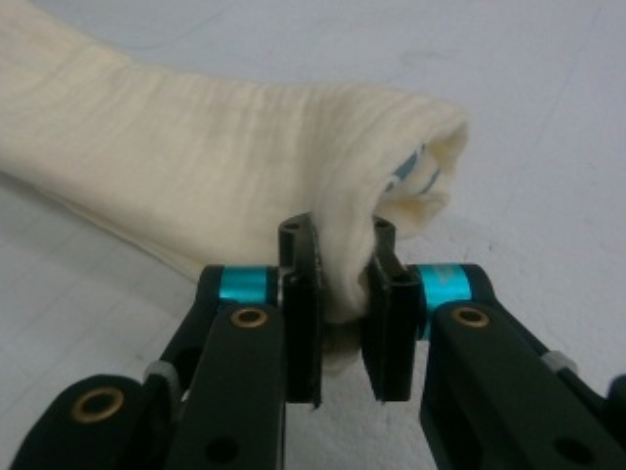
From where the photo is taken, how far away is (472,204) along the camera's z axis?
16.5 cm

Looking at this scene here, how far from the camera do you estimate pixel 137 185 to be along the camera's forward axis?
138mm

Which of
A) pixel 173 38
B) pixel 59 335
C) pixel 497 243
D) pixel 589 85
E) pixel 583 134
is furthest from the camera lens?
pixel 173 38

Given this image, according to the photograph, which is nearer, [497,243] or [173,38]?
[497,243]

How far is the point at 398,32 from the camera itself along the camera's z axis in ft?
0.83

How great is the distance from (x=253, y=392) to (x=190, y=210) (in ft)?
0.30

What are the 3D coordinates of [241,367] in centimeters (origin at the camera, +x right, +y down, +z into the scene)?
(-1.0, 1.8, 5.6)

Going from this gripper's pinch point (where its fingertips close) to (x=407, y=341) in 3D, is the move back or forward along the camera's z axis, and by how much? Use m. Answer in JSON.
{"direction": "back", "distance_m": 0.034}

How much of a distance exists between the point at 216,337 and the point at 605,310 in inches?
5.10

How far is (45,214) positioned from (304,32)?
178 mm

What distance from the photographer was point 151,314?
0.14m

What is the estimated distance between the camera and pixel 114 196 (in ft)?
0.45

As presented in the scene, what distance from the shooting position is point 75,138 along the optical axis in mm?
151

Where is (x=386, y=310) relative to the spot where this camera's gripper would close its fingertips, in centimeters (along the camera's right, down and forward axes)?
(1.1, 0.7, -3.6)

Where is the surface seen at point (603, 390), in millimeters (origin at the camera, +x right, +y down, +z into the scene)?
(78, 42, 119)

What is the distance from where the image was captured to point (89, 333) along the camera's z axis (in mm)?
133

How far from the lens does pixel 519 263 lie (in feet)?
0.49

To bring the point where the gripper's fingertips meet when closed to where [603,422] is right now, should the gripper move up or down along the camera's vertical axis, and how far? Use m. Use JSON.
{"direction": "down", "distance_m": 0.018}

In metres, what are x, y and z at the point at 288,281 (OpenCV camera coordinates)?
(-0.004, 0.008, 0.076)

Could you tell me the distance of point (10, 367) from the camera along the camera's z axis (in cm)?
12.6

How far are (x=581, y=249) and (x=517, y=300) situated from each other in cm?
3.4

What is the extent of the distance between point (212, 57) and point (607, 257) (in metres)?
0.21

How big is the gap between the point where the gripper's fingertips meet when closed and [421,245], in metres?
0.05

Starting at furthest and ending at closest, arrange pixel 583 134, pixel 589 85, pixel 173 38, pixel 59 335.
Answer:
pixel 173 38 > pixel 589 85 > pixel 583 134 > pixel 59 335

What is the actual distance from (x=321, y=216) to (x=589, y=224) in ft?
0.39

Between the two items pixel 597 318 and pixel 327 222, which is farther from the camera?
pixel 597 318

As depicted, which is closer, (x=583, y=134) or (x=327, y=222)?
(x=327, y=222)
